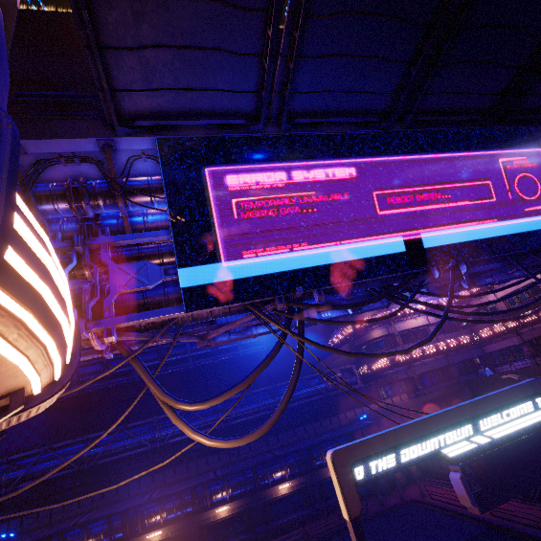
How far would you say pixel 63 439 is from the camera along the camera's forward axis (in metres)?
28.3

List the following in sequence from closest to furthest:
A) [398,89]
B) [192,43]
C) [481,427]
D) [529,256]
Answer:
[481,427] < [192,43] < [398,89] < [529,256]

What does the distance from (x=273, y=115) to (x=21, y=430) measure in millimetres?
33131

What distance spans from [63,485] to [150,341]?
2436 cm

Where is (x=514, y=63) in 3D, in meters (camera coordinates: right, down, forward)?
(7.56, -6.39, 9.56)

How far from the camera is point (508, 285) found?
1108 cm

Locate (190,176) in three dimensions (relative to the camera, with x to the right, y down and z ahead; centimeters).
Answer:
(-198, -231, 767)

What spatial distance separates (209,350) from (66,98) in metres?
26.3

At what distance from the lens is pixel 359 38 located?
7.68 metres

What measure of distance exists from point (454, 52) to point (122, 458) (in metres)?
30.8

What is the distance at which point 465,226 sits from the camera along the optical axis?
9555mm

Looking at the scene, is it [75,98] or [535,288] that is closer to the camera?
[75,98]

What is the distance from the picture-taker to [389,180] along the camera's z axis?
914 cm

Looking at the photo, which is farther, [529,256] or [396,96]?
[529,256]

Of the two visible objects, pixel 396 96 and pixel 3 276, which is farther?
pixel 396 96

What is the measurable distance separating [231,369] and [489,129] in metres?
46.5

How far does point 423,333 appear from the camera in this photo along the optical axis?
34.6m

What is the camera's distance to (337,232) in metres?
8.40

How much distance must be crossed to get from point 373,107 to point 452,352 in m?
32.8

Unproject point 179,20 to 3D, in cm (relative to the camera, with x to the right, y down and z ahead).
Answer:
(-185, -509, 643)

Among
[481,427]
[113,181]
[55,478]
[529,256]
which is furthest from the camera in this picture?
[55,478]

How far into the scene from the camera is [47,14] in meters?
56.1

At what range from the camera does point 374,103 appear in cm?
937
